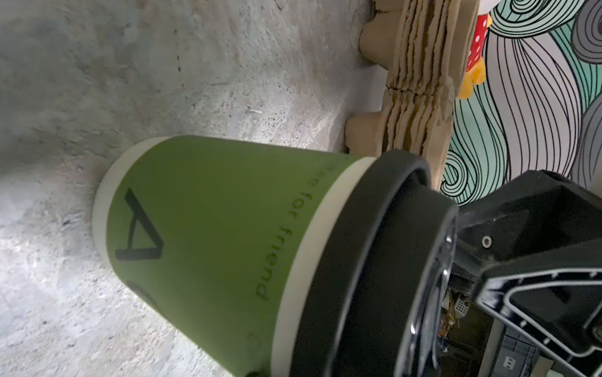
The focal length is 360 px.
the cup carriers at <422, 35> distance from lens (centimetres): 25
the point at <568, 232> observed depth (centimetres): 18
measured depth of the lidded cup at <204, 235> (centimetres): 11
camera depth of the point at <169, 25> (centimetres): 15
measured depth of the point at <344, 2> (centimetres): 27
